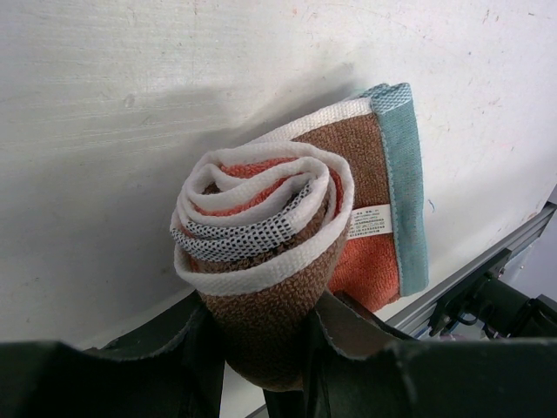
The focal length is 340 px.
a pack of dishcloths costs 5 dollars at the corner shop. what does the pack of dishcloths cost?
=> 5 dollars
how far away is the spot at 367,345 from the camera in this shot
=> 6.7 cm
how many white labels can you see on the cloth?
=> there's one white label.
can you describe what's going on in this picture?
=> a black gripper is holding a rolled-up cloth with brown, white, orange-red and blue parts. part of the cloth sticks out flat to the side, over a scuffed white surface. there's a metal edge and some dark stuff in the lower right corner.
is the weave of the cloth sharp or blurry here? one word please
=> sharp
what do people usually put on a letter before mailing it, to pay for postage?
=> a stamp
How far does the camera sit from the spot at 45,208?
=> 9.8 cm
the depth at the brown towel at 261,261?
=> 9.3 cm
